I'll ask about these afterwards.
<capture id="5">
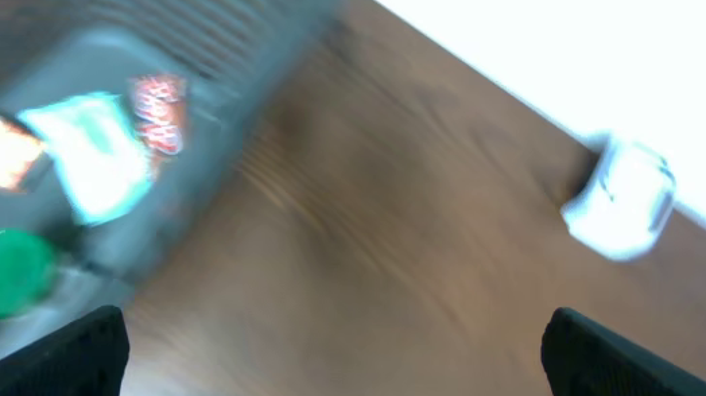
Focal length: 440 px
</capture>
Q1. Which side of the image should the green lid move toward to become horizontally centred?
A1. Right.

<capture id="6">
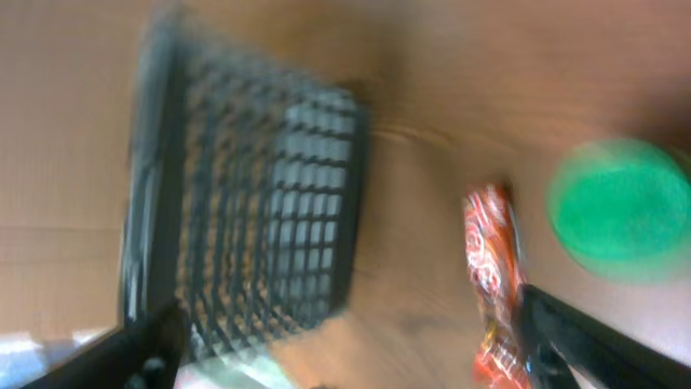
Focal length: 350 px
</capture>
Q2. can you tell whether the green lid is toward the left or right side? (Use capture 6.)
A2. Right.

